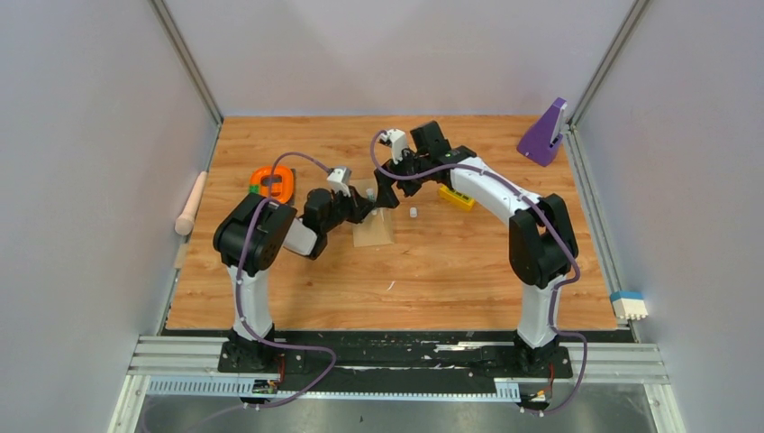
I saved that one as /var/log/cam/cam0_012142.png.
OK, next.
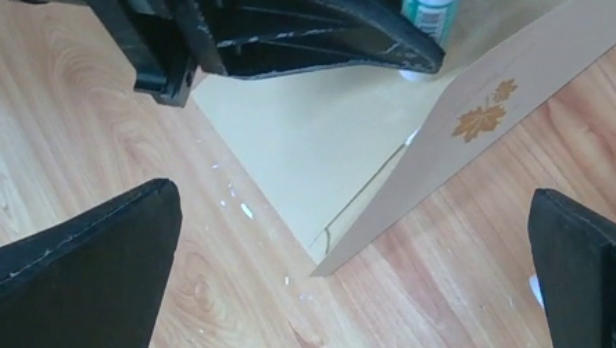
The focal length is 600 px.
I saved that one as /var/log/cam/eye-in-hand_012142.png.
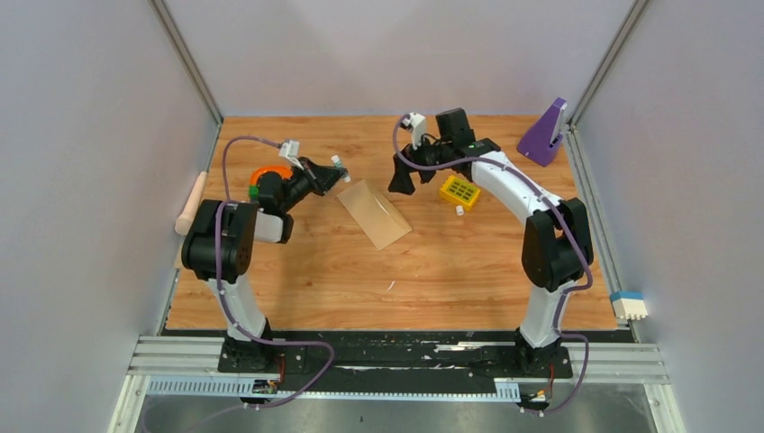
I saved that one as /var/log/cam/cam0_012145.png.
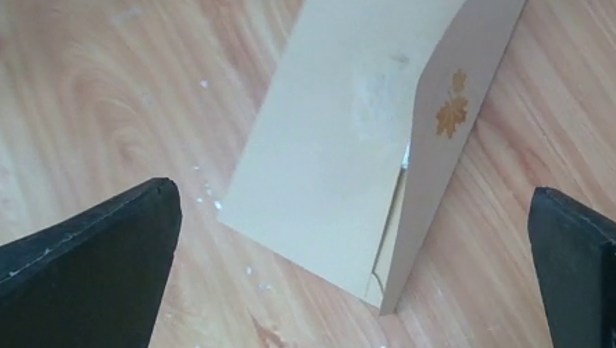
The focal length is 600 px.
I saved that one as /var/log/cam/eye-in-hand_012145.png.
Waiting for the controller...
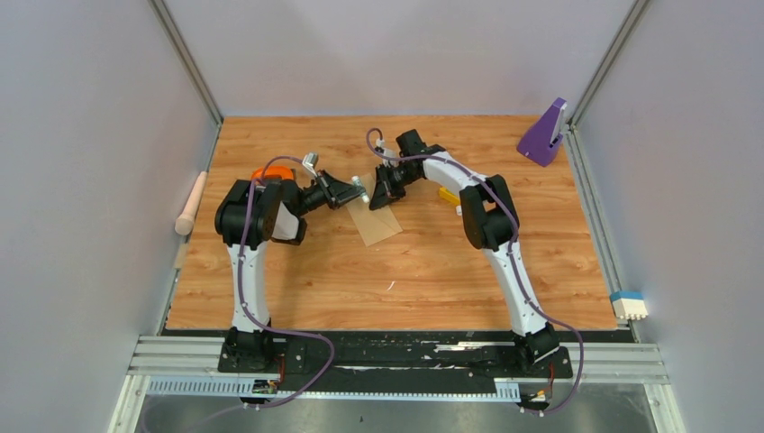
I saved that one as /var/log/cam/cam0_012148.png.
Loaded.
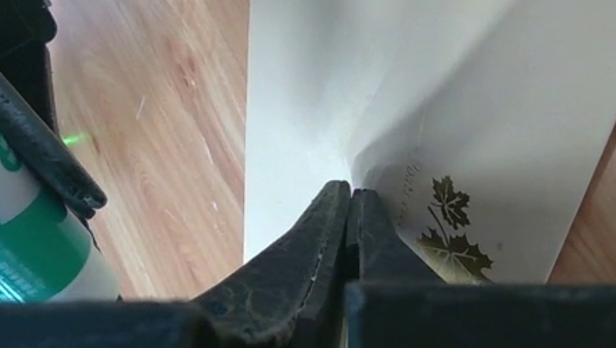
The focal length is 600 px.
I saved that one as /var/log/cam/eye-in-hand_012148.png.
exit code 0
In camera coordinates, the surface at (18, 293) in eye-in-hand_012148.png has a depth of 11.2 cm.
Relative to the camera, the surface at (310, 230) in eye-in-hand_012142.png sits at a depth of 28.3 cm.
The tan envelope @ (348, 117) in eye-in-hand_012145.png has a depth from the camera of 31.2 cm.
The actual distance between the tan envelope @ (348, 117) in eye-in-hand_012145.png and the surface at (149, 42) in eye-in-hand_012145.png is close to 13.4 cm.
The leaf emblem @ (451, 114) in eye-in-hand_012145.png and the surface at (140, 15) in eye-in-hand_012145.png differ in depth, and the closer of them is the leaf emblem @ (451, 114) in eye-in-hand_012145.png.
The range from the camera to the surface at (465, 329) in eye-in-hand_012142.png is 26.0 cm.
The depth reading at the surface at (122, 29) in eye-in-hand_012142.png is 18.1 cm.
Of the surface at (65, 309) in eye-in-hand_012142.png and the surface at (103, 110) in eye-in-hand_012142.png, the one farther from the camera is the surface at (103, 110) in eye-in-hand_012142.png.
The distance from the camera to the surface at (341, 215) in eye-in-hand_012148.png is 12.1 cm.
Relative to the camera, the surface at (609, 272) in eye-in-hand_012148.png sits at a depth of 10.3 cm.
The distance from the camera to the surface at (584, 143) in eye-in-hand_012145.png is 26.7 cm.
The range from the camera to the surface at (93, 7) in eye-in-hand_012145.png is 37.6 cm.
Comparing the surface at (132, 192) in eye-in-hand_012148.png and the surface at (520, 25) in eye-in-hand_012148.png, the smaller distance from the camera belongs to the surface at (520, 25) in eye-in-hand_012148.png.
